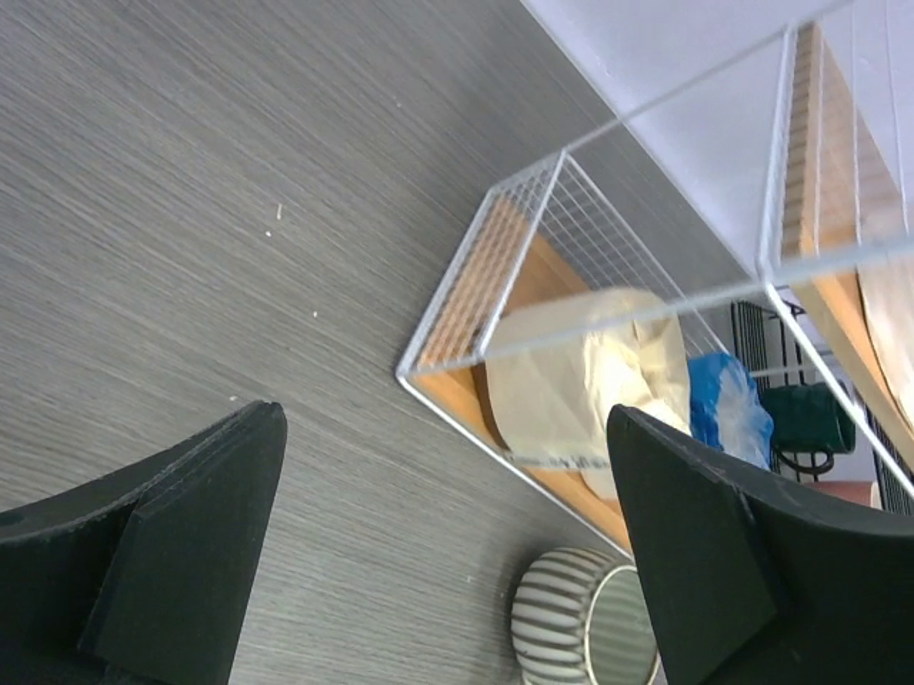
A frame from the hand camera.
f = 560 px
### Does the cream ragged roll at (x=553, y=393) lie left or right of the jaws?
right

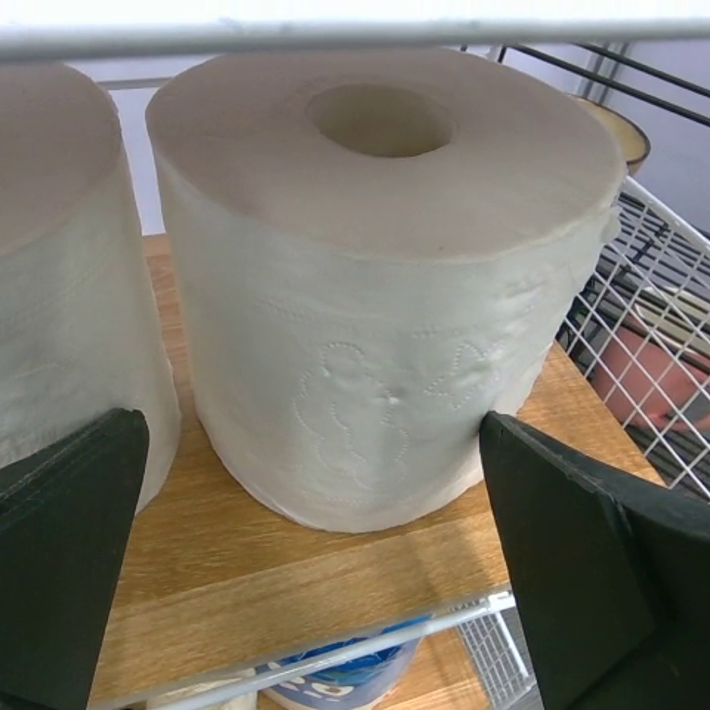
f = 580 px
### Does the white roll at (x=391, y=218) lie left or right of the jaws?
right

